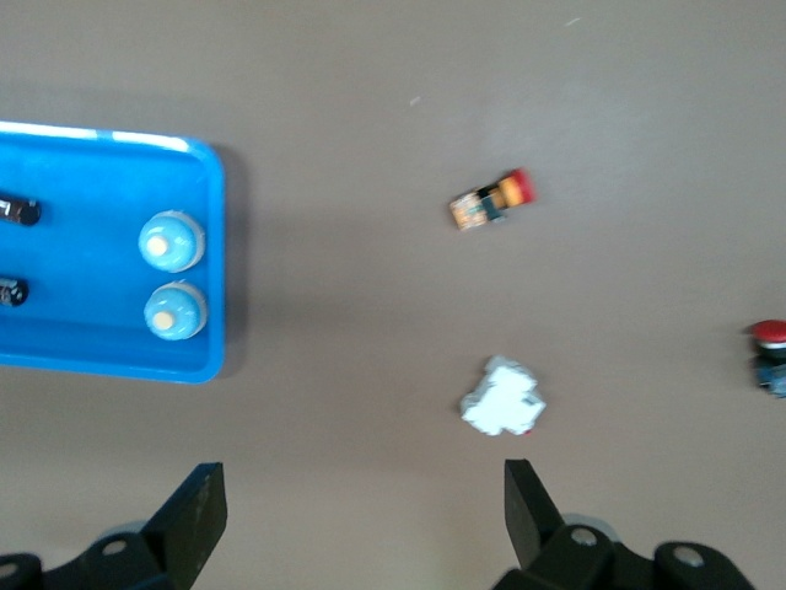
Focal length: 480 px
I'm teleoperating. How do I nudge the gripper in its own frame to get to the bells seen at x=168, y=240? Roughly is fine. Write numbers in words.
left by twenty-two centimetres, up by eight centimetres, forward by thirty-three centimetres
